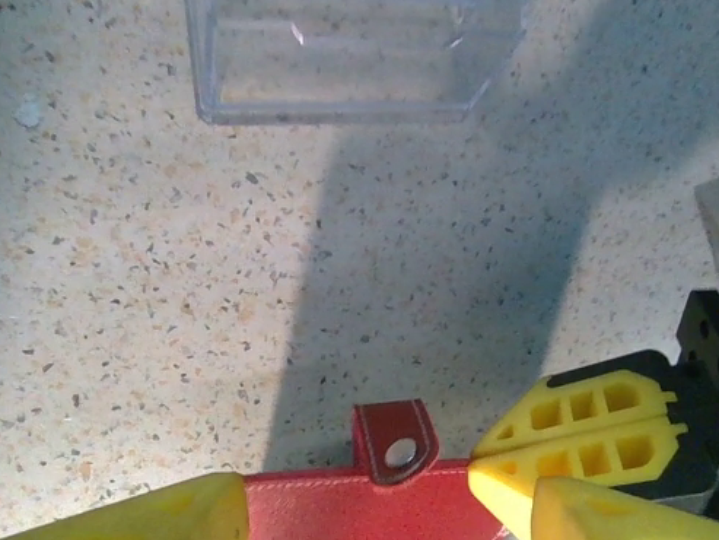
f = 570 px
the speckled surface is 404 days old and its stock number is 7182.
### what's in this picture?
a red leather-looking case with a snap flap sits between yellow gripper fingers on a speckled surface, with another yellow and black gripper at the right and a clear plastic container at the top.

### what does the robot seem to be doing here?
it seems to be handling the red case, with a second gripper right beside it.

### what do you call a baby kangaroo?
a joey

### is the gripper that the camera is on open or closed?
it's open, with its two fingers apart.

### the depth at the spot at pixel (168, 317), in millimeters? Digits only.
201

### How far does the camera sit from the red card holder @ (328, 526), in millimeters? Digits only.
178

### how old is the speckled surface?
it's 404 days old.

